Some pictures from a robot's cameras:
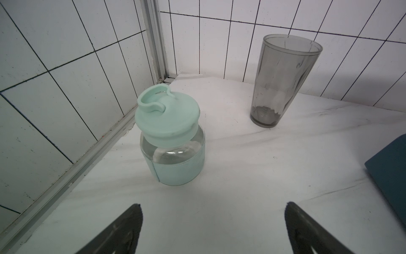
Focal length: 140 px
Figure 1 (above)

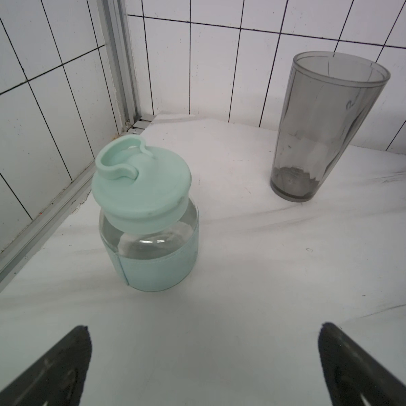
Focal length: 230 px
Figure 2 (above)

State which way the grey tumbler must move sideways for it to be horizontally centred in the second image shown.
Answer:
Left.
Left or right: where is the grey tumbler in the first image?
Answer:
Right.
